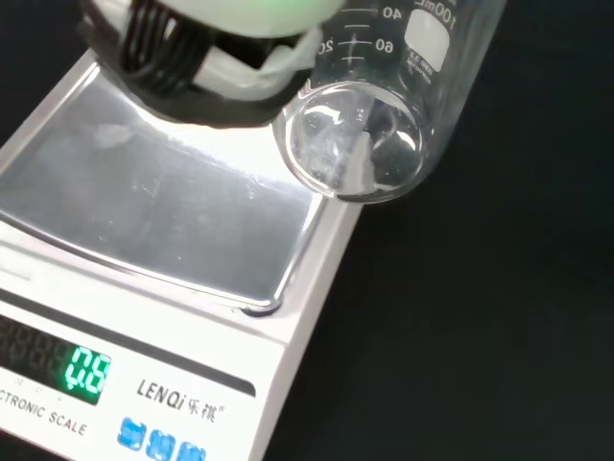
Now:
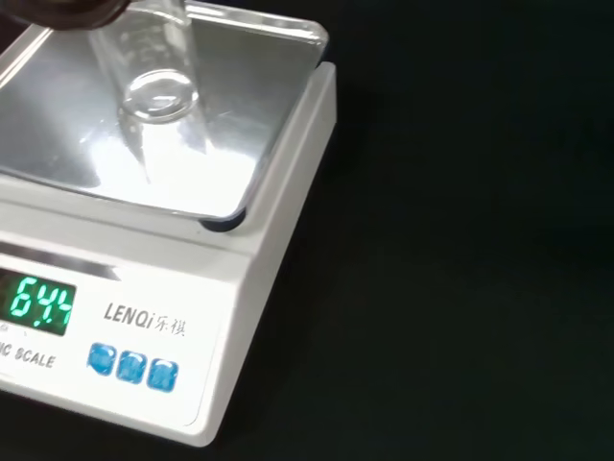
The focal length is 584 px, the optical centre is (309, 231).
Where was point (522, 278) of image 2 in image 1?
[560, 376]
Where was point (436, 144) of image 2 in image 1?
[484, 216]
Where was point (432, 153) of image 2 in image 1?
[478, 225]
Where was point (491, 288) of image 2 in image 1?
[527, 385]
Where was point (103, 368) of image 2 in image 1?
[133, 443]
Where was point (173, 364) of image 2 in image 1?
[201, 450]
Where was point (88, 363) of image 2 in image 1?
[119, 436]
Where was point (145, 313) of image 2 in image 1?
[176, 394]
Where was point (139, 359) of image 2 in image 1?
[169, 440]
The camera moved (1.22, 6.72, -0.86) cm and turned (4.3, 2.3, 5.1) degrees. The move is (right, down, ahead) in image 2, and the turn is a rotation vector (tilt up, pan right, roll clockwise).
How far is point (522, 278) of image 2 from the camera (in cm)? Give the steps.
Match in image 1: (560, 376)
Lens distortion: small
With the camera's turn undone = (560, 376) rotated by (-4.3, -2.3, -5.1) degrees = (551, 398)
Parallax in y = 398 - 278 = 120 px
Pixels from centre = 398 - 231 = 167 px
Depth = (focal length · move down - pixels from centre · move ahead) / parallax = (584 · 6.72 - 167 · (-0.86)) / 120 = (3924.48 - (-143.62)) / 120 = 4068.1 / 120 = 33.9 cm
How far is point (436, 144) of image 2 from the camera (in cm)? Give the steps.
Match in image 1: (484, 216)
Lens distortion: small
With the camera's turn undone = (484, 216) rotated by (-4.3, -2.3, -5.1) degrees = (459, 245)
Parallax in y = 245 - 144 = 101 px
Pixels from centre = 245 - 231 = 14 px
Depth = (focal length · move down - pixels from centre · move ahead) / parallax = (584 · 6.72 - 14 · (-0.86)) / 101 = (3924.48 - (-12.04)) / 101 = 3936.52 / 101 = 39.0 cm
